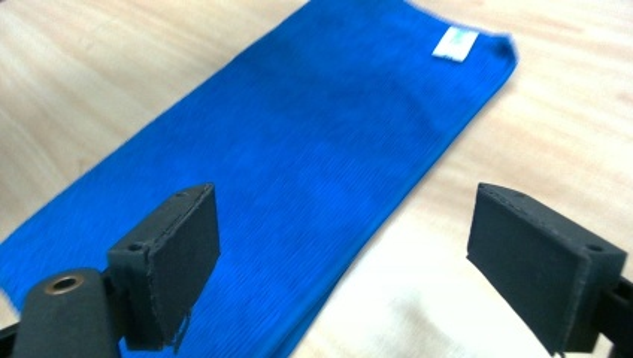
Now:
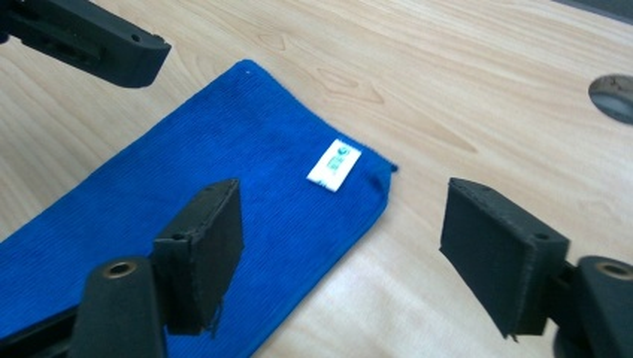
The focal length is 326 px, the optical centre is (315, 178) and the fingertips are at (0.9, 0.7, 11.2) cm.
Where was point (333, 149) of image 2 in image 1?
[451, 32]
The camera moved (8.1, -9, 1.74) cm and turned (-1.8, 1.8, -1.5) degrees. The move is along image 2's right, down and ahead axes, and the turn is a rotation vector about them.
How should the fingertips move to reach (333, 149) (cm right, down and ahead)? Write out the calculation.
Match in image 1: (451, 32)
Lens distortion: small
With the camera's turn undone = (451, 32) rotated by (1.8, -1.8, 1.5) degrees = (445, 25)
Parallax in y = 25 - 149 = -124 px
Pixels from centre = 25 - 178 = -153 px
Depth = (focal length * move down - pixels from centre * move ahead) / parallax = (326 * (-9) - (-153) * 1.74) / (-124) = (-2934 - (-266.22)) / (-124) = -2667.78 / (-124) = 21.5 cm
Right of the camera = (x - centre x) * depth / focal length = (333 - 315) * 21.5 / 326 = 1.2 cm
Down from the camera = (y - centre y) * depth / focal length = (149 - 178) * 21.5 / 326 = -1.9 cm
From the fingertips = (right, down, depth) - fingertips = (1.2, -1.9, 21.5) - (0.9, 0.7, 11.2) = (0.3, -2.6, 10.3) cm
Would the fingertips close on that exact spot? no
